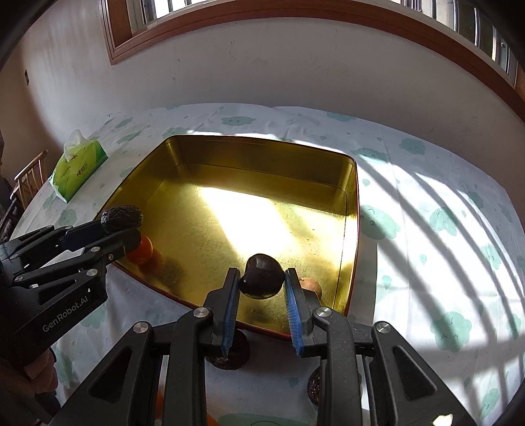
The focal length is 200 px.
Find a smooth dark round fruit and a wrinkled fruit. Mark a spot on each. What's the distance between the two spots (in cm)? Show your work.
Smooth dark round fruit: at (261, 276), depth: about 10.9 cm
Wrinkled fruit: at (121, 217), depth: about 13.1 cm
Offset across the image: about 11.4 cm
Depth offset = 13.1 - 10.9 = 2.2 cm
Straight-line distance = sqrt(offset across the image^2 + depth offset^2) = sqrt(11.4^2 + 2.2^2) = 11.6 cm
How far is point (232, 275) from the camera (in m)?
0.110
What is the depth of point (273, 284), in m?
0.110
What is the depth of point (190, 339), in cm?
6.1
